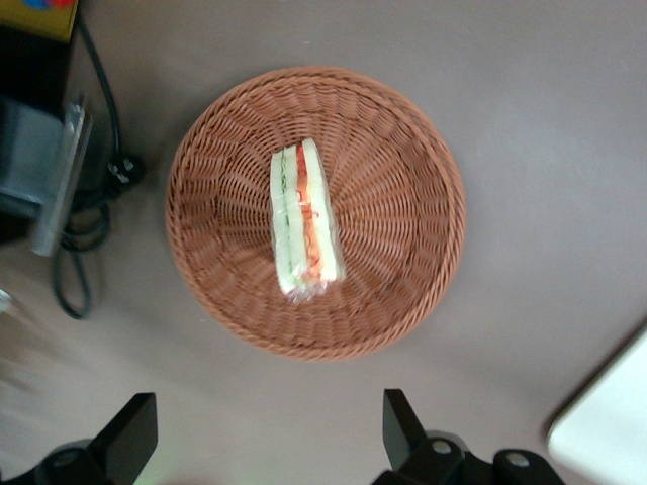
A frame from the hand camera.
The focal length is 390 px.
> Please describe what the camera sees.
A wrapped sandwich with white bread and red and green filling lies in a round wicker basket on a grey surface. Black gripper fingers show at the bottom edge, and a black cable with a plug lies near some equipment on the left. Part of a white object with a rounded corner is visible at the lower right.
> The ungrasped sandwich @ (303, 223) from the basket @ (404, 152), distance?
~0.130 meters
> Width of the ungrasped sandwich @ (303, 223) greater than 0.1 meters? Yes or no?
no
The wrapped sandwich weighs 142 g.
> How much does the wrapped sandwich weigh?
142 g
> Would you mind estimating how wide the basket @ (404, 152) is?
~0.288 meters
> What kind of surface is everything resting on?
A smooth, plain grey surface
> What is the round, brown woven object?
A wicker basket
